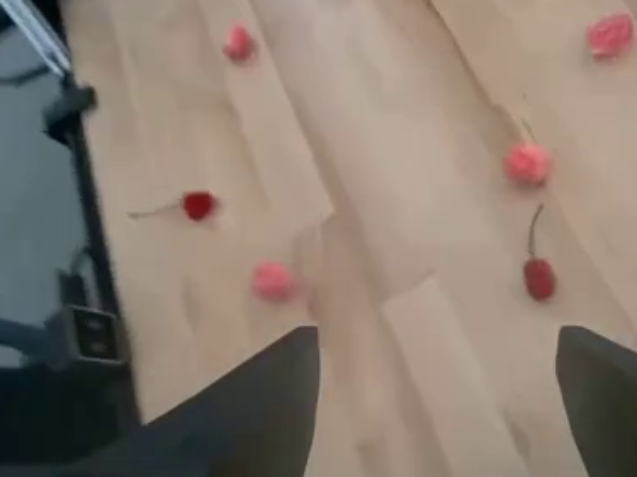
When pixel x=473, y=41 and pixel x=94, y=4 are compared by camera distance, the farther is pixel x=94, y=4.
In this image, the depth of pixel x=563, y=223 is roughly 33 cm.
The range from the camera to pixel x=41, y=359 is 42 cm.
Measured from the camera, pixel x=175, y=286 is 45 cm away.
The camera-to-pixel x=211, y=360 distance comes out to 42 cm.
